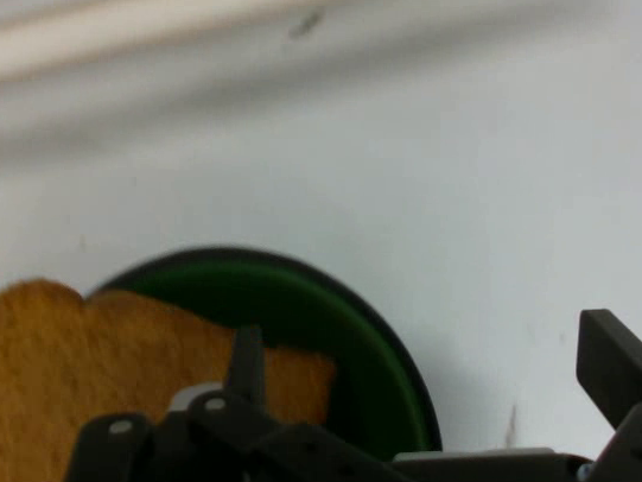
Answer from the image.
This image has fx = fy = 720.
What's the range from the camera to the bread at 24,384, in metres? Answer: 0.230 m
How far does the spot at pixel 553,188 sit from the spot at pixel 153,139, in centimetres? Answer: 17.3 cm
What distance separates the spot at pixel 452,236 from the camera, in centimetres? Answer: 30.7 cm
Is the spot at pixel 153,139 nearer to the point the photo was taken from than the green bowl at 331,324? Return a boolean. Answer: False
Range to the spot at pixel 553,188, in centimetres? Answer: 30.8 cm
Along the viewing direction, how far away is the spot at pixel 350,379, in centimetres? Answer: 27.0 cm
